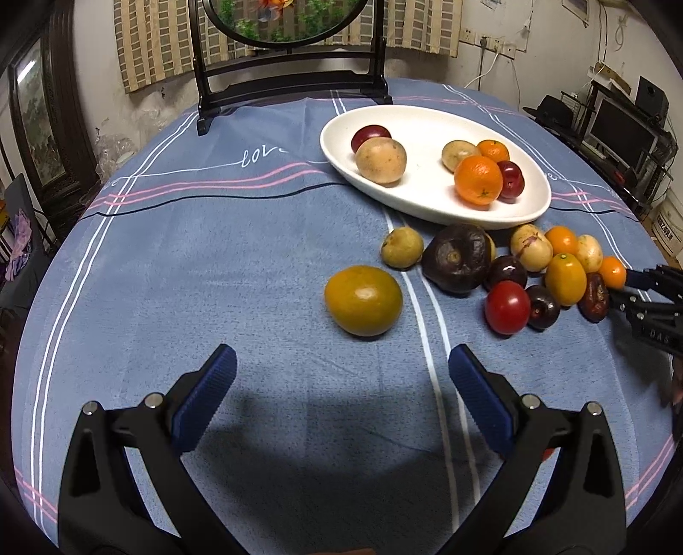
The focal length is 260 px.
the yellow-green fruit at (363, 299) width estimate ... 0.038 m
